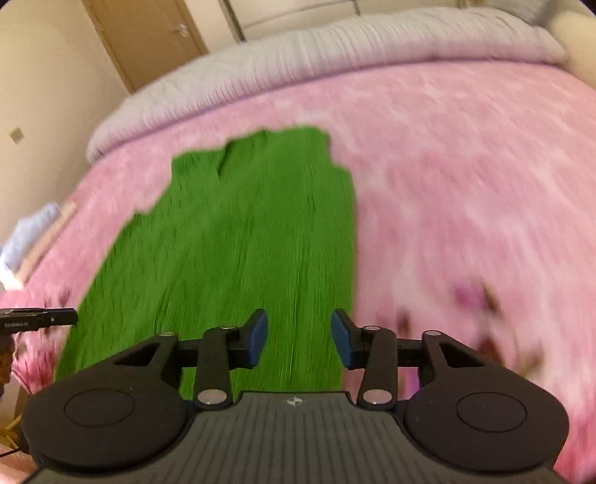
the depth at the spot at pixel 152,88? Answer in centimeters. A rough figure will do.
about 83 cm
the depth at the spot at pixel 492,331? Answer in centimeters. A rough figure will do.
about 16 cm
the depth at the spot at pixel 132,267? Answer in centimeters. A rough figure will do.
about 32 cm
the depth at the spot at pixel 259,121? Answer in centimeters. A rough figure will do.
about 55 cm
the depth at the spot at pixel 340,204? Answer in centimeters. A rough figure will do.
about 29 cm
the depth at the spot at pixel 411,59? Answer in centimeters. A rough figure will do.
about 59 cm
